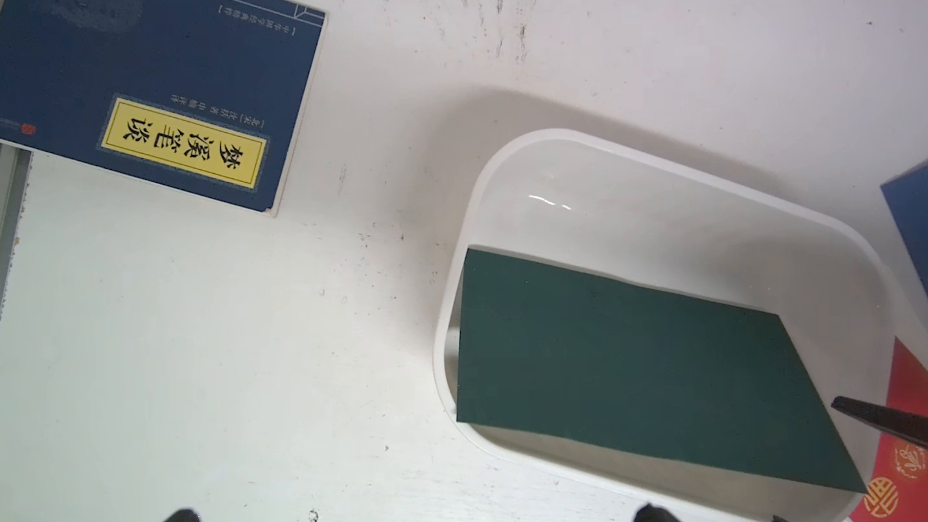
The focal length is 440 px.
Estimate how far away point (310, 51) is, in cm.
27.9
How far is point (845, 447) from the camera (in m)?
0.244
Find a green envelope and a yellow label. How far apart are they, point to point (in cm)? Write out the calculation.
Green envelope: at (601, 361), depth ~ 24.2 cm
Yellow label: at (152, 134), depth ~ 26.4 cm
Gap in the image plane ~ 29.1 cm
Depth gap = 26.4 - 24.2 = 2.2 cm
Straight-line distance = sqrt(gap in the image plane**2 + depth gap**2) = sqrt(29.1**2 + 2.2**2) = 29.2 cm
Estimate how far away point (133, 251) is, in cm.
26.7
